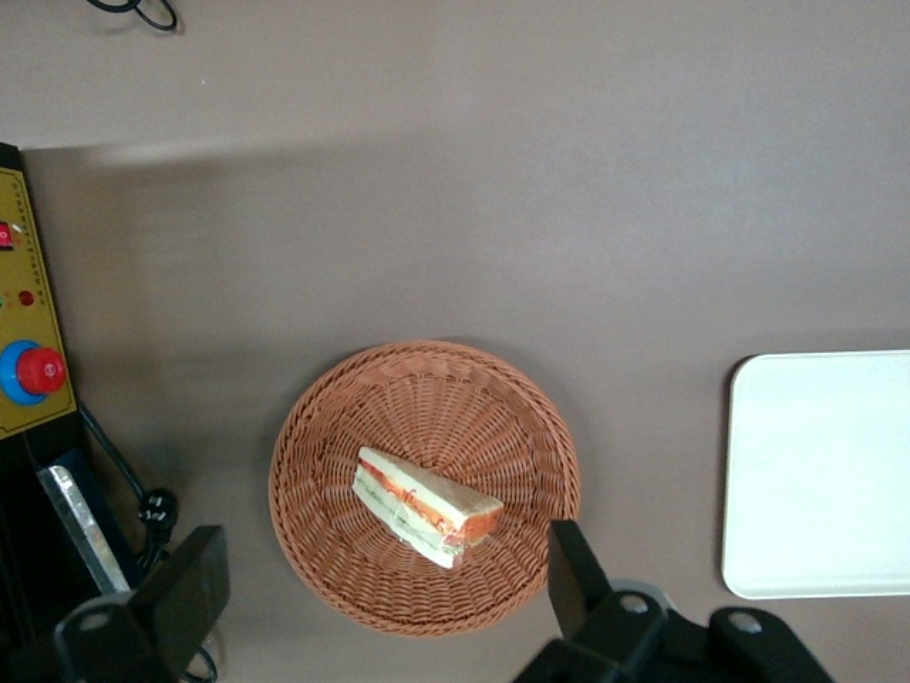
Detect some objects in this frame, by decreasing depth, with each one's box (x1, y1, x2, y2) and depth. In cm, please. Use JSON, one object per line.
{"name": "white tray", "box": [722, 351, 910, 599], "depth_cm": 57.3}
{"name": "brown wicker basket", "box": [270, 342, 580, 636], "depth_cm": 55.5}
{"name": "yellow control box", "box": [0, 145, 75, 440], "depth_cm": 49.0}
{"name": "wrapped sandwich", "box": [353, 447, 503, 568], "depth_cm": 47.0}

